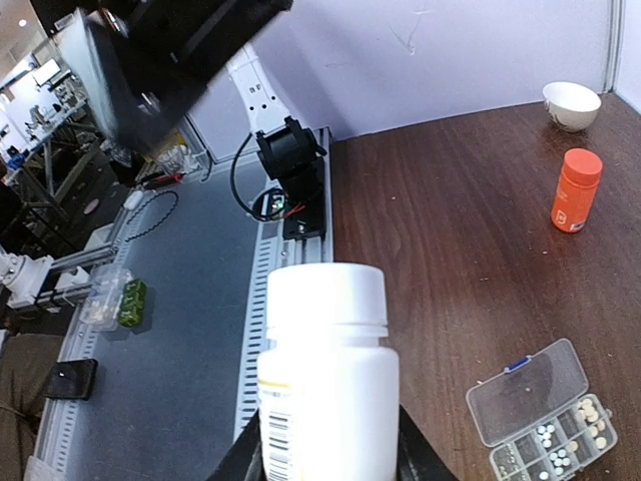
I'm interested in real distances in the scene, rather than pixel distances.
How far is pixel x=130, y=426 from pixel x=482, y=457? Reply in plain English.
The distance of pixel x=130, y=426 from pixel x=482, y=457 is about 18.1 in.
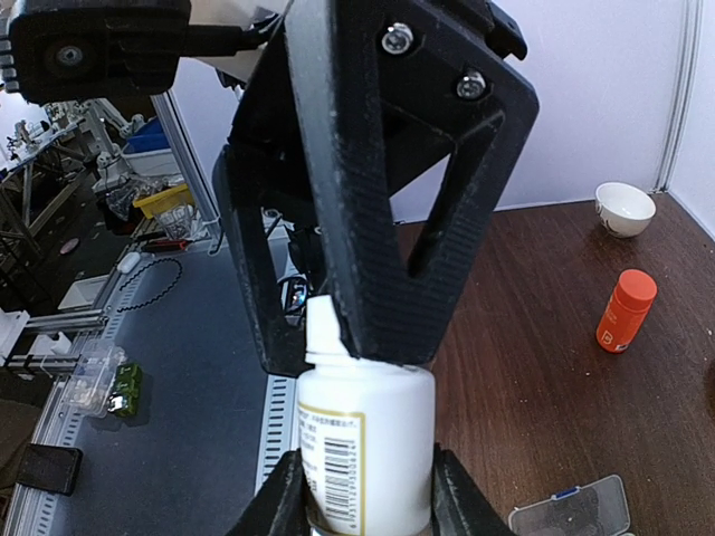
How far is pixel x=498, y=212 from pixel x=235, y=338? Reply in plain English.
The distance of pixel x=498, y=212 from pixel x=235, y=338 is about 20.3 in.
